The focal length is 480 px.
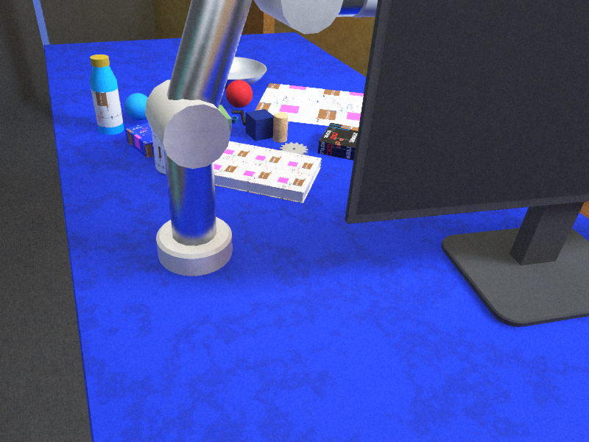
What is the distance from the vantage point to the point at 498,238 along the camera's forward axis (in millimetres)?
687

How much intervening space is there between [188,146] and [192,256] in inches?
5.62

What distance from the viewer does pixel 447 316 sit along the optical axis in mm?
568

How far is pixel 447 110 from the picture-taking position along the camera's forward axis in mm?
460

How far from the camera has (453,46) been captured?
1.390 feet

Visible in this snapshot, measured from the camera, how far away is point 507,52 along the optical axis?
0.440 metres

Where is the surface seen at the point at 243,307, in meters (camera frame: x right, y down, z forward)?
(-0.059, 0.100, 0.559)

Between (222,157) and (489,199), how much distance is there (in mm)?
441

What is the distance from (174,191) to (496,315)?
0.399m

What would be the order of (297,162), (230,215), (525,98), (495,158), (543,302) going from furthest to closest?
(297,162), (230,215), (543,302), (495,158), (525,98)

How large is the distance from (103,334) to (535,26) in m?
0.517

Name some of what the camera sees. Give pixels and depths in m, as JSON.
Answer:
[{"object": "box", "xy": [339, 141], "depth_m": 0.873}, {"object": "cylinder", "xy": [280, 127], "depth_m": 0.892}, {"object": "ball", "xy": [238, 93], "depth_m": 0.998}]

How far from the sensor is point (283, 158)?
0.823 m

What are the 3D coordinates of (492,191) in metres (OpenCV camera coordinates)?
(0.218, -0.033, 0.535)

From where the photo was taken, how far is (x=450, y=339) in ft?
1.768

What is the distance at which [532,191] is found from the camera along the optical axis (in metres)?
0.551

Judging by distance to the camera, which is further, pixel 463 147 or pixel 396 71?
pixel 463 147

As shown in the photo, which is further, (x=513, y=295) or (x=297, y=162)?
(x=297, y=162)
